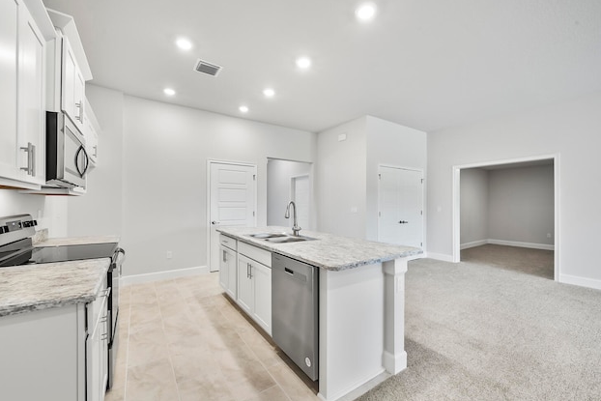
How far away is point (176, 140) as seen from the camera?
4.25m

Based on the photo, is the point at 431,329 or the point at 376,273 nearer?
the point at 376,273

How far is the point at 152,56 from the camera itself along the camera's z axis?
2.86 meters

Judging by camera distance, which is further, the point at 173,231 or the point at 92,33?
the point at 173,231

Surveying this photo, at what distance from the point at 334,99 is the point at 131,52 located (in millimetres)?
2749

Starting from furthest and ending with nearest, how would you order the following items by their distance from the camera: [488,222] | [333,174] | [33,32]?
[488,222] → [333,174] → [33,32]

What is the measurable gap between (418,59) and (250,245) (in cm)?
286

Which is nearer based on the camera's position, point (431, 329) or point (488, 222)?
point (431, 329)

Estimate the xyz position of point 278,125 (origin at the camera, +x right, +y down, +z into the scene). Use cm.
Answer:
(-47, -162, 537)

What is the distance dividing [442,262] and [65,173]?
19.8ft

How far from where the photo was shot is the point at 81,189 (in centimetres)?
240

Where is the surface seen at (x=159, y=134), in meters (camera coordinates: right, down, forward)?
(-2.33, -1.09, 4.12)

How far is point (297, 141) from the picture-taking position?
5.69m

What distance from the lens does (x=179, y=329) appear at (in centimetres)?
252

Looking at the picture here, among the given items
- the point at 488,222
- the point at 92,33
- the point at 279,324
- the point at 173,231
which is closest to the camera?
the point at 279,324

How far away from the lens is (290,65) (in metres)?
3.05

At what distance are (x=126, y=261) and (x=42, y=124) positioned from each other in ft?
9.75

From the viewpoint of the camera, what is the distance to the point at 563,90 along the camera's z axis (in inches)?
144

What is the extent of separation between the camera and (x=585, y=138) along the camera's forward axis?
3.83 meters

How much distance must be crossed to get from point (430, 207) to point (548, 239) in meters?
4.19

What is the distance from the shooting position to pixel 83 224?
3.39 meters

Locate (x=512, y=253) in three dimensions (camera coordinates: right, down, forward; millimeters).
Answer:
(5415, 1361, 6388)

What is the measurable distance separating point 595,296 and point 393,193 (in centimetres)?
311
